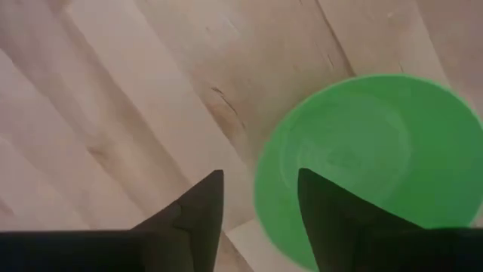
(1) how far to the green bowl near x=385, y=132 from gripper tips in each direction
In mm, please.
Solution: right 84 millimeters, then up 3 millimeters, then forward 53 millimeters
